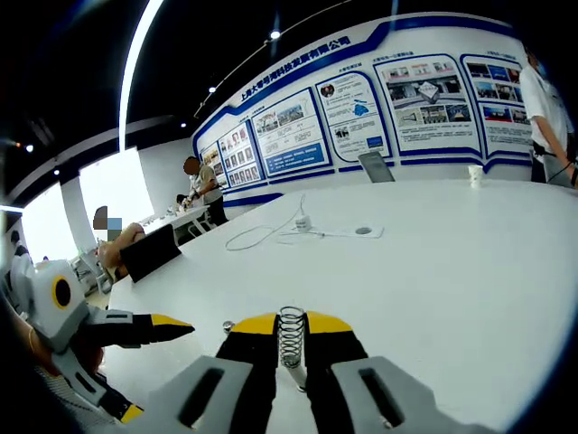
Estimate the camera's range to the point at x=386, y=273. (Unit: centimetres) approx. 26.2 centimetres
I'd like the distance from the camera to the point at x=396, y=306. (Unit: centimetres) approx. 19.6 centimetres
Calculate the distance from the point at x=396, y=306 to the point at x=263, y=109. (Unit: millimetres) approx. 2994 millimetres
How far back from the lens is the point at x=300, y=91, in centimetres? approx. 202.7 centimetres
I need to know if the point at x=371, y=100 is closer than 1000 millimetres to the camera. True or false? false
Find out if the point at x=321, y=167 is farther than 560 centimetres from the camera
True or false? false
